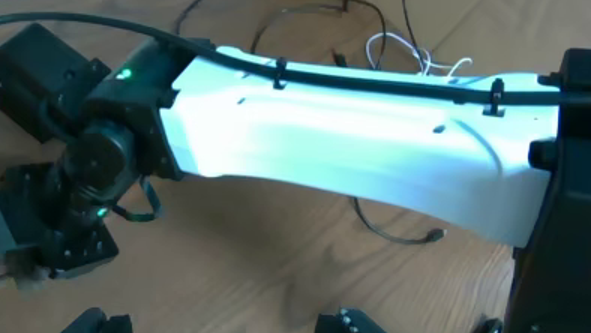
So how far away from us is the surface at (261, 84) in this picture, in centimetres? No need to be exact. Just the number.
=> 25
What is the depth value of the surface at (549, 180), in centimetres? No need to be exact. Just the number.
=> 21
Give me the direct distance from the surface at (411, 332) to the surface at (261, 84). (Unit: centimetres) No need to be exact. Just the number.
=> 46
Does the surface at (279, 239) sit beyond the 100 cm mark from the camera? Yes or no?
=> no
